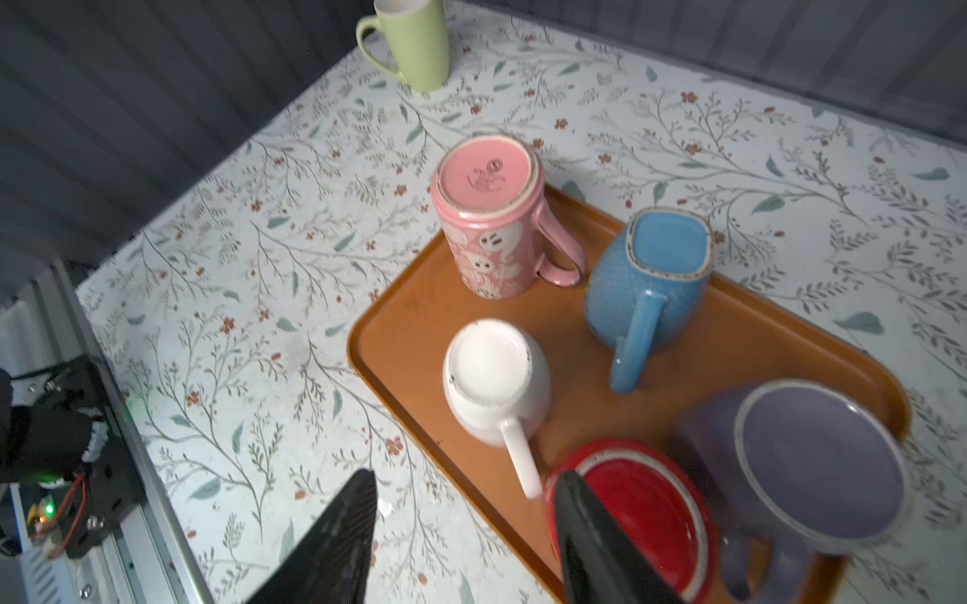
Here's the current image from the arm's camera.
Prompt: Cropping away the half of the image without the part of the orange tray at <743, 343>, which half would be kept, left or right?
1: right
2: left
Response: 1

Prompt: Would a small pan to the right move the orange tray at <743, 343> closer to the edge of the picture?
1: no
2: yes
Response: 1

